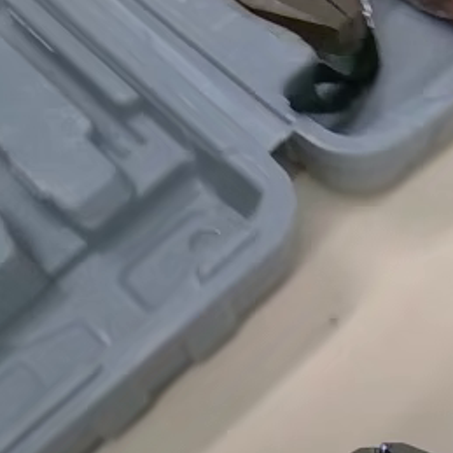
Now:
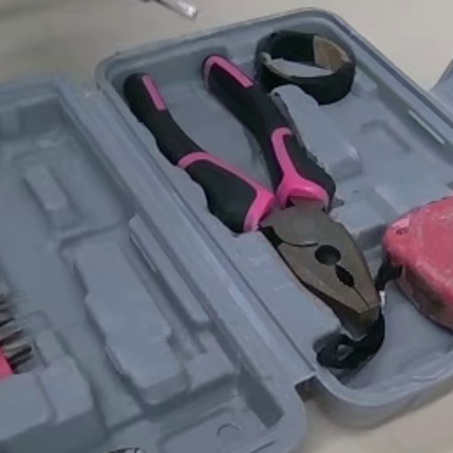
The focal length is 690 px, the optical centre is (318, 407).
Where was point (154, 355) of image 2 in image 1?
[76, 162]
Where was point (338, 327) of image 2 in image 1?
[312, 57]
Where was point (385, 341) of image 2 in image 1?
[383, 65]
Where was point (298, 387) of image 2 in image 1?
[276, 154]
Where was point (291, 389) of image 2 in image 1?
[265, 157]
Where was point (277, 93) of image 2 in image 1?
out of view
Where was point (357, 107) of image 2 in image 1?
out of view
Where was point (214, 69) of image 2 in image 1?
out of view
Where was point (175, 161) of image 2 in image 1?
out of view
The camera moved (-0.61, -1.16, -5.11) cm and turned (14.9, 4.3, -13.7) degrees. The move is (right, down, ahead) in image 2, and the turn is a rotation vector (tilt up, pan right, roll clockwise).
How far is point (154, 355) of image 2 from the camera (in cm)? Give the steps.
Same point in image 1: (76, 162)
Lens distortion: small
Corrected for the turn = (76, 162) rotated by (-14.9, -4.3, 13.7) degrees = (77, 292)
Parallax in x = 77 - 154 = -77 px
Pixels from centre = 77 - 318 = -241 px
Depth = (focal length × move right - pixels from centre × move ahead) / parallax = (690 × (-0.61) - (-241) × (-5.11)) / (-77) = (-420.9 - 1231.51) / (-77) = -1652.41 / (-77) = 21.5 cm
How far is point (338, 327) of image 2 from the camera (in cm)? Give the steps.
Same point in image 1: (312, 57)
Lens distortion: small
Corrected for the turn = (312, 57) rotated by (-14.9, -4.3, 13.7) degrees = (319, 261)
Parallax in y = 261 - 327 = -66 px
Pixels from centre = 261 - 407 = -146 px
Depth = (focal length × move down - pixels from centre × move ahead) / parallax = (690 × (-1.16) - (-146) × (-5.11)) / (-66) = (-800.4 - 746.06) / (-66) = -1546.46 / (-66) = 23.4 cm
